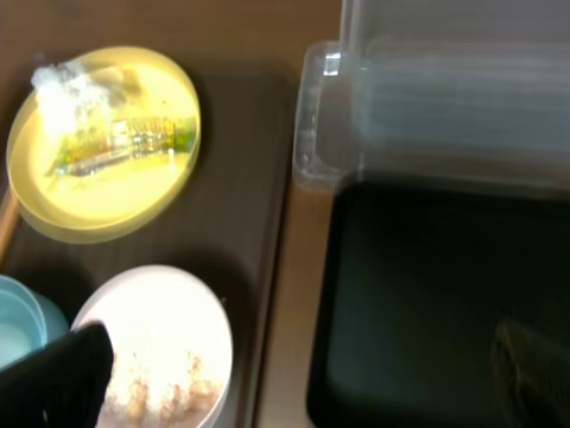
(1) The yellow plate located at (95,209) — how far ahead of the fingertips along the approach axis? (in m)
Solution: 0.242 m along the approach axis.
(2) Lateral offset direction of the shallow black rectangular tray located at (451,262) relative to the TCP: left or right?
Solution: Easy: right.
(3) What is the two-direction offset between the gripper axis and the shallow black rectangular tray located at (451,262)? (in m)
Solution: The in-plane displacement from the gripper axis to the shallow black rectangular tray located at (451,262) amounts to 0.122 m to the right and 0.089 m down.
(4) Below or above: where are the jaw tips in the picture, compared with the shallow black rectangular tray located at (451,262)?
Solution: The jaw tips appear below the shallow black rectangular tray located at (451,262) in the picture.
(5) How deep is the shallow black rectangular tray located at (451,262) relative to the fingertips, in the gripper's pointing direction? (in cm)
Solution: 18.6 cm ahead.
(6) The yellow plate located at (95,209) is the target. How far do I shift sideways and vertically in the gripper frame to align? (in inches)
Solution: Aligning the claw with the yellow plate located at (95,209) in the gripper's own frame takes 7.1 in to the left and 2.8 in down.
